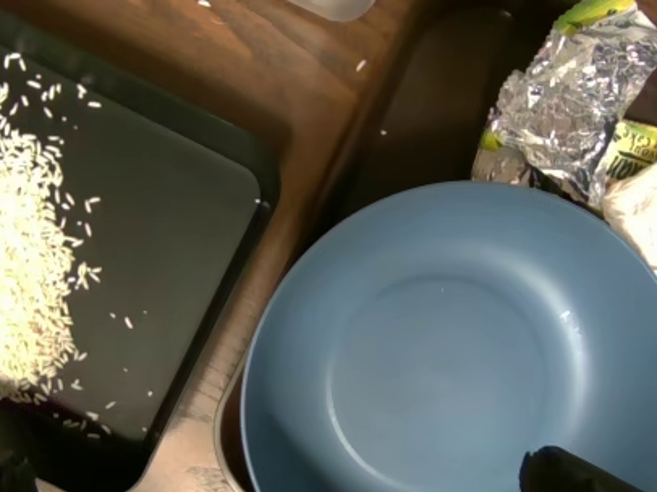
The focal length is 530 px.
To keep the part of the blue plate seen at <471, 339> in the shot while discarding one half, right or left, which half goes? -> Left.
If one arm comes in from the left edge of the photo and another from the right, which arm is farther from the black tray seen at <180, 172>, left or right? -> Right.
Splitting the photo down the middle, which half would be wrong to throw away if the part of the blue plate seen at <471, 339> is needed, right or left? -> Right.
